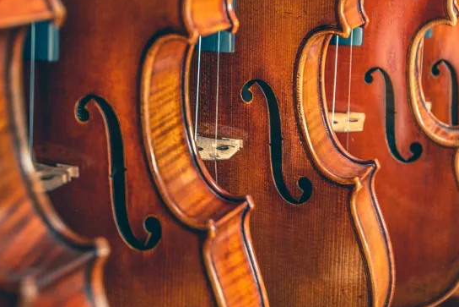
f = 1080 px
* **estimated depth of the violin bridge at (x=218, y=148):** 59.4 cm
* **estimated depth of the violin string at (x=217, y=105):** 61.8 cm
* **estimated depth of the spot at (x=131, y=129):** 51.4 cm
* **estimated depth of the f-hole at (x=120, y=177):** 51.9 cm
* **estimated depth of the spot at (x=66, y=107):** 52.3 cm
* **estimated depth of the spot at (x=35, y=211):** 43.9 cm
